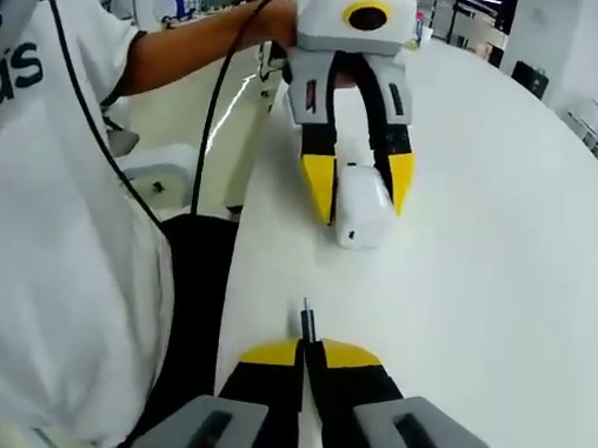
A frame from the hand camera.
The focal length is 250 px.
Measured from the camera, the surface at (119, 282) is 7.2 inches away.
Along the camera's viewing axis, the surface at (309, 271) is 6.3 inches out.
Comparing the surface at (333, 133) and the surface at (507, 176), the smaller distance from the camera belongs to the surface at (333, 133).
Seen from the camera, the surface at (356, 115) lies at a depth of 11.4 inches.
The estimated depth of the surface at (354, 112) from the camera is 11.7 inches.
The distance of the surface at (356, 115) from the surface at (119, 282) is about 12.8 inches.
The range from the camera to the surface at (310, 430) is 3.9 inches.
